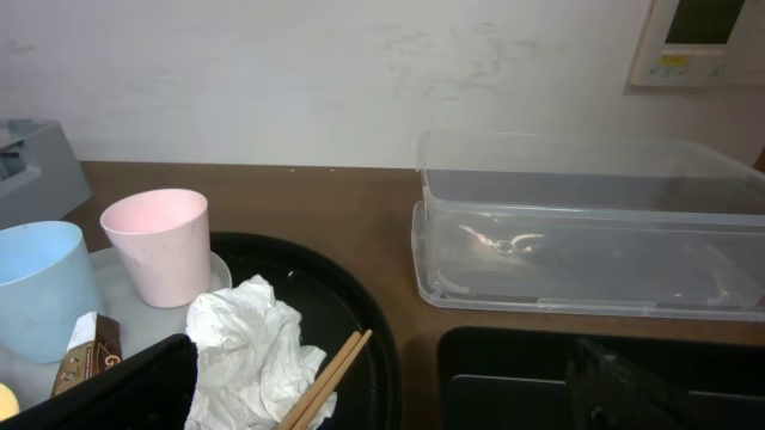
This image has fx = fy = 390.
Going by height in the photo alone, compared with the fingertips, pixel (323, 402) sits lower.
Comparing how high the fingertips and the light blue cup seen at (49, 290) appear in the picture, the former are lower.
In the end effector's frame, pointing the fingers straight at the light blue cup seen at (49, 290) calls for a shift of 217 mm left and 80 mm down.
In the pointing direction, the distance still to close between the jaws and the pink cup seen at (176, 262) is 189 mm.
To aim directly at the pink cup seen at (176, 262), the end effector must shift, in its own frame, down.
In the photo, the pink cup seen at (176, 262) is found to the left of the gripper.
